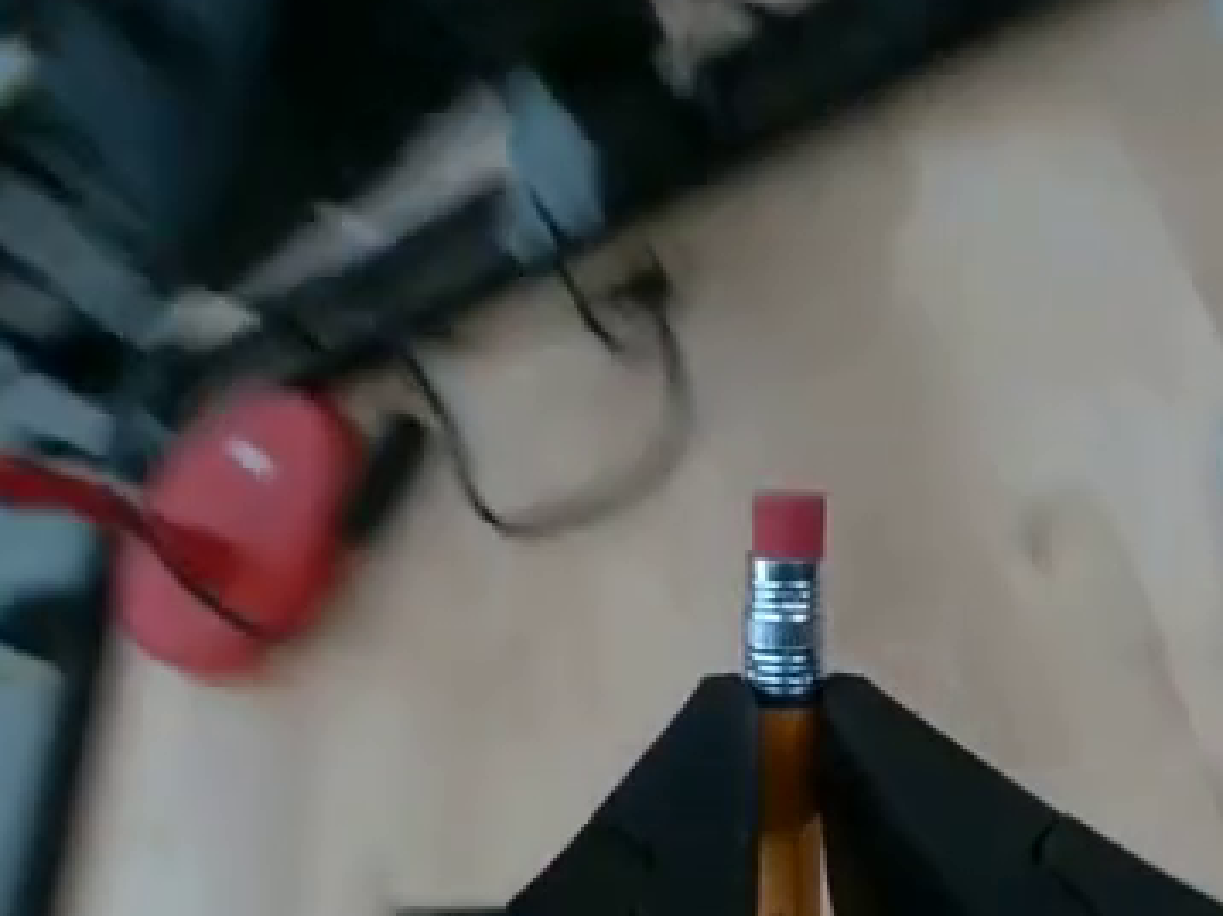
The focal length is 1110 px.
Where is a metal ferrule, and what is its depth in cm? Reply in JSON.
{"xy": [780, 579], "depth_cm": 10.1}
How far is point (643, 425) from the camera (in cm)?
43.7
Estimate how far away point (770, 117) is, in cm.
45.5
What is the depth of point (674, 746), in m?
0.088
